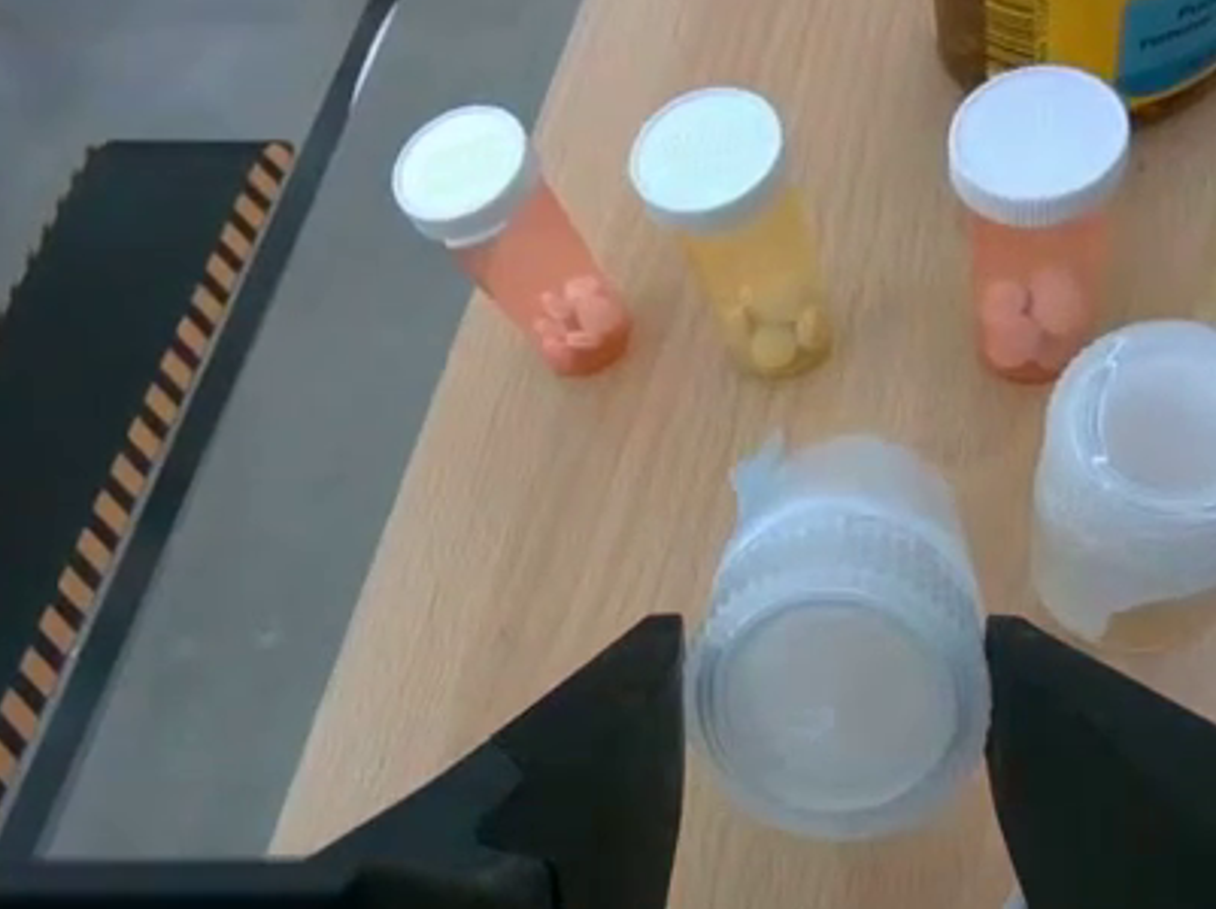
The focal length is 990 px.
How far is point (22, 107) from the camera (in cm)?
201.7
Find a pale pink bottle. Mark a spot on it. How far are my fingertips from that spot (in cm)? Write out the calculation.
Where the fingertips would meet: at (836, 659), depth ≈ 11.0 cm
Pale pink bottle: at (1035, 143), depth ≈ 14.6 cm
Ahead = object depth − fingertip depth = 14.6 − 11.0 = 3.6 cm
Right of the fingertips ≈ 3.3 cm
Down from the fingertips ≈ -7.0 cm
Distance = √(ahead² + right² + down²) = √(3.6² + 3.3² + (-7.0)²) = 8.5 cm
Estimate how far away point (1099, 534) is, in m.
0.132
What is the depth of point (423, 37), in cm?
181.4
